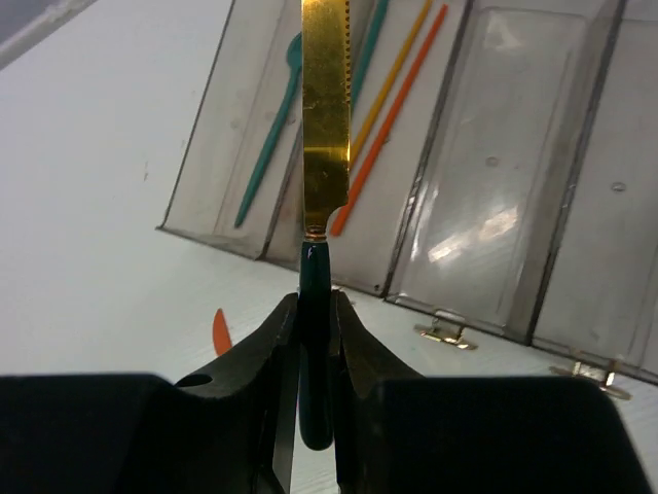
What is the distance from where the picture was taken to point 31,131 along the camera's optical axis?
1.305ft

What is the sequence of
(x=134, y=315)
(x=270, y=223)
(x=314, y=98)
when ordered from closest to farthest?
(x=314, y=98)
(x=270, y=223)
(x=134, y=315)

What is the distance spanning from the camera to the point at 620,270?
25.3cm

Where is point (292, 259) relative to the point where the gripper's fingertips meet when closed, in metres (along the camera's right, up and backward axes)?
(-0.024, 0.012, -0.161)

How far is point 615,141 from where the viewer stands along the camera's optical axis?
261 mm

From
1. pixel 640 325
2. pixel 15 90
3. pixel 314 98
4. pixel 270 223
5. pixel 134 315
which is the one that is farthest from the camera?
pixel 15 90

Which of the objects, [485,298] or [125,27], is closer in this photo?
[485,298]

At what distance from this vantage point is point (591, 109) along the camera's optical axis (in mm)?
267

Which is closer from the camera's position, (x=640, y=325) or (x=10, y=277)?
(x=640, y=325)

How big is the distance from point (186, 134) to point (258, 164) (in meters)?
0.078

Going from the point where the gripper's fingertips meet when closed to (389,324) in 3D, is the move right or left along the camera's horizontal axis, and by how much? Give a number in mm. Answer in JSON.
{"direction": "right", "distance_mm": 46}

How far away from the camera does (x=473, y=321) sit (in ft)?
0.895

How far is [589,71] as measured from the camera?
0.883 ft

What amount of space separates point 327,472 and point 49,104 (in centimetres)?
42.2

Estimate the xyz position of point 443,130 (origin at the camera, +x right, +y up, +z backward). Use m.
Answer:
(0.081, 0.086, -0.291)

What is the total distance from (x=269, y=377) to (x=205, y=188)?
287 millimetres

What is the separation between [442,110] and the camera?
29.3 cm

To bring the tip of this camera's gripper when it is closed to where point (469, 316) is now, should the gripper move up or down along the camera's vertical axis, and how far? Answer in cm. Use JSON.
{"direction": "down", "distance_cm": 2.6}

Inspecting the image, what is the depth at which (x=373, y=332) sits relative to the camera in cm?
29.0

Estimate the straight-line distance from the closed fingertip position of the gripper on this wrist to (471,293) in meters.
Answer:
0.162

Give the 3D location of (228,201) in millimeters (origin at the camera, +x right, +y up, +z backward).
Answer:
(-83, 40, -331)

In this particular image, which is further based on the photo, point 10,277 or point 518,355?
point 10,277

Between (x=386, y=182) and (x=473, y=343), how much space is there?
0.128 m

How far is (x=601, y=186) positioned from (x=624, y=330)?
0.092 meters

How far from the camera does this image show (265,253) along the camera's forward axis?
1.040ft

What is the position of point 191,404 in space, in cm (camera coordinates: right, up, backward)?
(-1.4, -1.6, -4.2)

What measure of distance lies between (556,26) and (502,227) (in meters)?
0.145
